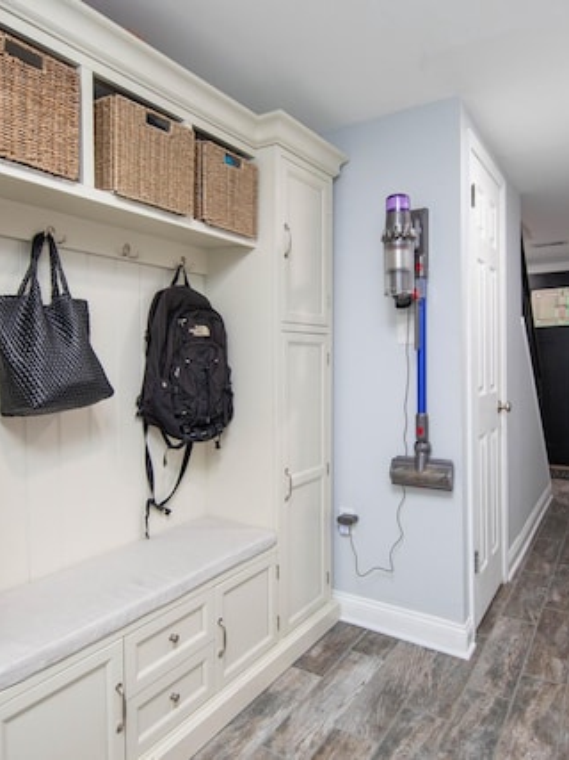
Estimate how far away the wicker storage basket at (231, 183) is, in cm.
188.6
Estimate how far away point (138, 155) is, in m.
1.567
